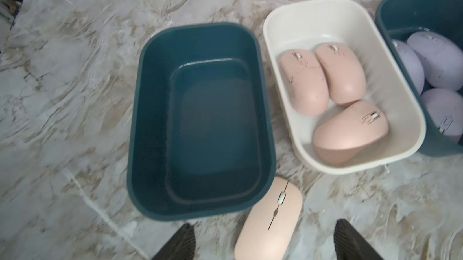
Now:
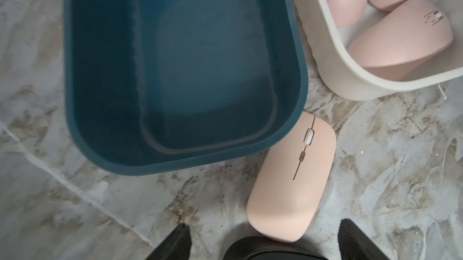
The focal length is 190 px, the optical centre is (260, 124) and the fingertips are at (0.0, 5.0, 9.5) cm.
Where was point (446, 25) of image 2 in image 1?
[381, 122]
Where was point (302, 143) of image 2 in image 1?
[276, 202]
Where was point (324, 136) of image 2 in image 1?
[293, 198]
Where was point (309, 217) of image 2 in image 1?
out of view
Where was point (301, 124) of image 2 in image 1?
[276, 188]
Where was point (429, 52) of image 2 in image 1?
[367, 141]
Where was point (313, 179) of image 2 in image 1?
[282, 230]
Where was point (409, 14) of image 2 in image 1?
[353, 115]
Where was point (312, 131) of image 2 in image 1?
[285, 194]
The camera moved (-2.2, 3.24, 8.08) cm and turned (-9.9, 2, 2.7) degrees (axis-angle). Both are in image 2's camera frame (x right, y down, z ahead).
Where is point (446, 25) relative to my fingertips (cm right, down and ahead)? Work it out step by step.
Same point in image 1: (381, 122)
Lens distortion: small
With the camera's turn undone = (381, 122) rotated by (9.9, -2, -2.7) degrees = (373, 84)
Disparity in x = 373 - 446 = -73 px
Pixels from centre = 373 - 260 = 113 px
Depth = (focal length × move right - pixels from centre × move ahead) / disparity = (190 × (-2.2) - 113 × 8.08) / (-73) = (-418 - 913.04) / (-73) = -1331.04 / (-73) = 18.2 cm
Right of the camera ≈ 17.8 cm
Down from the camera ≈ -9.0 cm
Offset = (right, down, depth) - fingertips = (17.8, -9.0, 18.2) - (0.0, 5.0, 9.5) = (17.8, -14.0, 8.7) cm
Would the fingertips close on that exact spot? no
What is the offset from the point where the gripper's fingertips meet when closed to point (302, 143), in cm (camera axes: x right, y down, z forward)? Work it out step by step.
Same point in image 1: (276, 202)
Lens distortion: small
With the camera's turn undone = (276, 202) rotated by (9.9, -2, -2.7) degrees = (271, 165)
Disparity in x = 271 - 302 = -31 px
Pixels from centre = 271 - 260 = 11 px
Depth = (focal length × move right - pixels from centre × move ahead) / disparity = (190 × (-2.2) - 11 × 8.08) / (-31) = (-418 - 88.88) / (-31) = -506.88 / (-31) = 16.4 cm
Right of the camera = (x - centre x) × depth / focal length = (302 - 260) × 16.4 / 190 = 3.6 cm
Down from the camera = (y - centre y) × depth / focal length = (143 - 124) × 16.4 / 190 = 1.6 cm
Offset = (right, down, depth) - fingertips = (3.6, 1.6, 16.4) - (0.0, 5.0, 9.5) = (3.6, -3.4, 6.9) cm
Would the fingertips close on that exact spot? no
